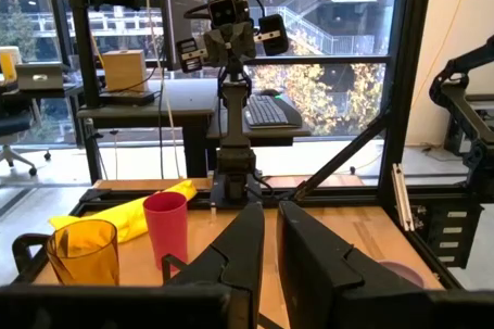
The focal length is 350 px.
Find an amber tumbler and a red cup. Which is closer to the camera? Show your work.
Amber tumbler: at (77, 243), depth: about 52.6 cm
Red cup: at (166, 203), depth: about 64.8 cm
Comparison: 52.6 < 64.8
Answer: amber tumbler
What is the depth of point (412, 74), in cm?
74.4
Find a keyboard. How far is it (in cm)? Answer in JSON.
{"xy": [270, 113], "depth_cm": 136.7}
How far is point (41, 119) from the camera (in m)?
3.51
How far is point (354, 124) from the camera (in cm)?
360.5
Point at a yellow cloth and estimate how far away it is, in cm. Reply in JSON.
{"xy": [123, 216], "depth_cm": 75.4}
